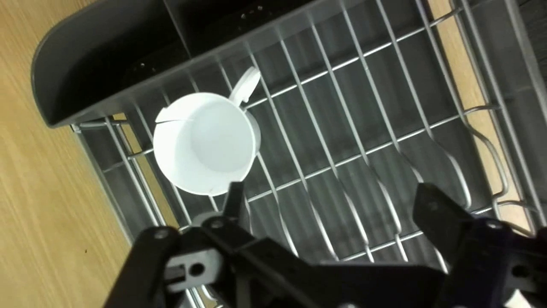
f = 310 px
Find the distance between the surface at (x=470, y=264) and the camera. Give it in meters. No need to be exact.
roughly 0.09 meters

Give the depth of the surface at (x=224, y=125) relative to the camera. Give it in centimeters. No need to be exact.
roughly 28 centimeters

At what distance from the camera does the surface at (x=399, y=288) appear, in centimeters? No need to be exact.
roughly 9 centimeters

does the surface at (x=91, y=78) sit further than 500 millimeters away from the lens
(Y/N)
N

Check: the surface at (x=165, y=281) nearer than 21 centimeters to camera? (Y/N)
Y

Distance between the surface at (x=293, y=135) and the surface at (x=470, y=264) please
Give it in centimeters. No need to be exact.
roughly 24 centimeters

